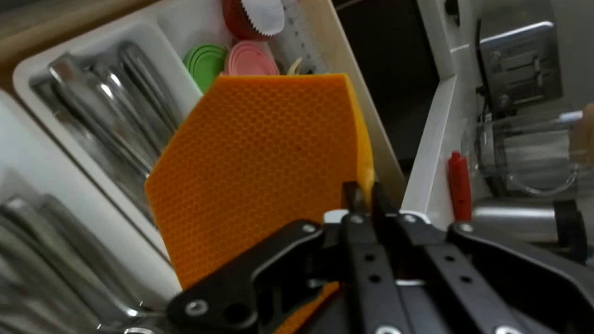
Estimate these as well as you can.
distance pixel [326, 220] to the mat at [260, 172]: 0.059m
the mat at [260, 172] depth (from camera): 0.186m
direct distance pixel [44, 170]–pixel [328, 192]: 0.195m
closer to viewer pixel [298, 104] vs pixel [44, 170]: pixel [298, 104]
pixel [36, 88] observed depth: 0.226m
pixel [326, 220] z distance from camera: 0.140m
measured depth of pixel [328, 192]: 0.179m
